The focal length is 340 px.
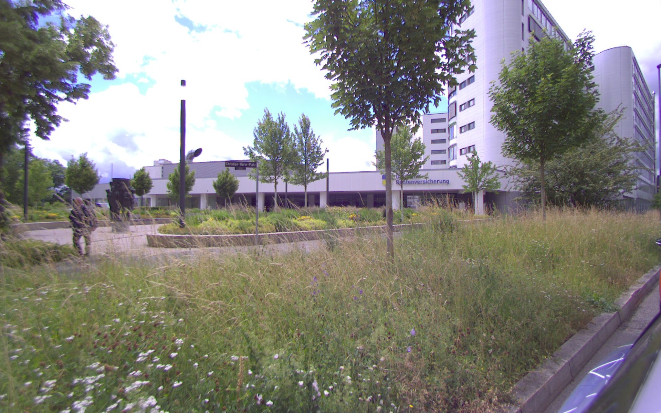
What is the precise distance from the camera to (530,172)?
17944 millimetres

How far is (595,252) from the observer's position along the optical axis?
7.23 metres

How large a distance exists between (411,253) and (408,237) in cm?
89

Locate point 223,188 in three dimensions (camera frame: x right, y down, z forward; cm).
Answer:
(-1256, -166, 4188)

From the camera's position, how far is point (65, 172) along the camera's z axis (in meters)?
30.3

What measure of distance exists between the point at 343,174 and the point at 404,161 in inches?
976

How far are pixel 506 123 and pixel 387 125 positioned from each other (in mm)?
8294

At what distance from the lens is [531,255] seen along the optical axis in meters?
6.67

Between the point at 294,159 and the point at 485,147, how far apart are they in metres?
35.5

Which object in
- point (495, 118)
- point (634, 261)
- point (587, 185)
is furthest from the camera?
point (587, 185)

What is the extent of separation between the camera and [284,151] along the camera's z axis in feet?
63.4

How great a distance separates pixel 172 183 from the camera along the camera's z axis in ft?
113

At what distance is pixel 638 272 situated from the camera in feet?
22.0

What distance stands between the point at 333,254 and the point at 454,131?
52.7 meters

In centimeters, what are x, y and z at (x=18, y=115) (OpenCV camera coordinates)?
(-993, -270, 1102)

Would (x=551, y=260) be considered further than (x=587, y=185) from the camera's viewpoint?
No

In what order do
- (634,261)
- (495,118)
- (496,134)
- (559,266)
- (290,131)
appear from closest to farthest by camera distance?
(559,266), (634,261), (495,118), (290,131), (496,134)

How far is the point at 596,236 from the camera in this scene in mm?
7449

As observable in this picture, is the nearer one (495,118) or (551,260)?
(551,260)

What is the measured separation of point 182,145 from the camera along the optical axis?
44.4 ft

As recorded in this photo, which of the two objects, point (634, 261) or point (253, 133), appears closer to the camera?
point (634, 261)

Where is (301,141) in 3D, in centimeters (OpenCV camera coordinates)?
(-161, -389, 2250)

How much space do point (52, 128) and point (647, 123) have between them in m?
105
